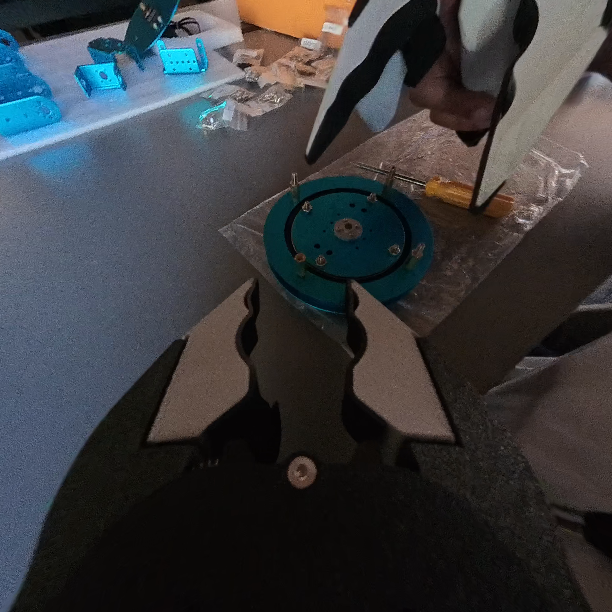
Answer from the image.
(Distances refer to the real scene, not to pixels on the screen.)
Input: Report the point-to-point distance between point [279, 607] and point [38, 313].
Output: Looks like 24.1 centimetres.
Input: Point [307, 177]: how much farther than point [38, 313]?
Output: 6.6 centimetres behind.
Input: Tell me how far into the scene point [279, 607] sits, measured from the camera.
Output: 3.7 centimetres, roughly.
Input: Depth estimate for point [14, 196], please.
Output: It's 23.9 centimetres away.
Input: i need the depth for point [223, 239]
Output: It's 21.4 centimetres away.
